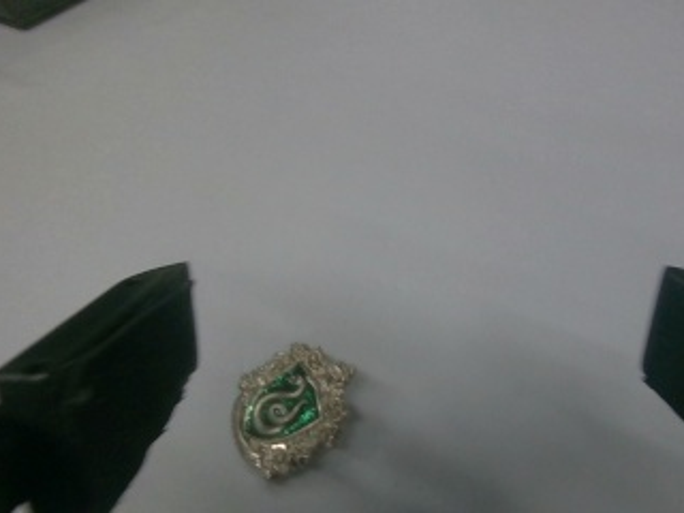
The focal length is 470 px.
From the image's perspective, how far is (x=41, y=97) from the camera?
252mm

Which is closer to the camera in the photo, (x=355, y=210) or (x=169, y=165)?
(x=355, y=210)

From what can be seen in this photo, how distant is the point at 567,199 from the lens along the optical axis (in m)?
0.19

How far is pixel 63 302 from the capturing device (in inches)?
6.80

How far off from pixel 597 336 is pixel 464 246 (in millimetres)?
57

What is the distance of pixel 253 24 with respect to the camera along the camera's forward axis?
0.962ft

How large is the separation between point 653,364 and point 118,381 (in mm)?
93

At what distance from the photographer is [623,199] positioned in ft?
0.62

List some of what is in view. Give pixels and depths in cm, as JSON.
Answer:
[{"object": "small silver badge", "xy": [293, 422], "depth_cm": 13.1}, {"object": "white table sheet", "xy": [475, 161], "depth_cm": 20.9}]

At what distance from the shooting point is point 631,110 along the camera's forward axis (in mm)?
228

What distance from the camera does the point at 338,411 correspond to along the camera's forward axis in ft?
0.43

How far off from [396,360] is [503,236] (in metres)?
0.07

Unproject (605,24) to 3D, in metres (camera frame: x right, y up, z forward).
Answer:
(0.166, 0.146, 0.280)

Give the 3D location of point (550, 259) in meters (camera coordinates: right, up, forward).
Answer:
(0.080, -0.001, 0.174)

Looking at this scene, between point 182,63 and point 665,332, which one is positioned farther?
point 182,63

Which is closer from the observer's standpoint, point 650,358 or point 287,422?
point 650,358

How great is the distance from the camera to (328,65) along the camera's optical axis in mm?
261
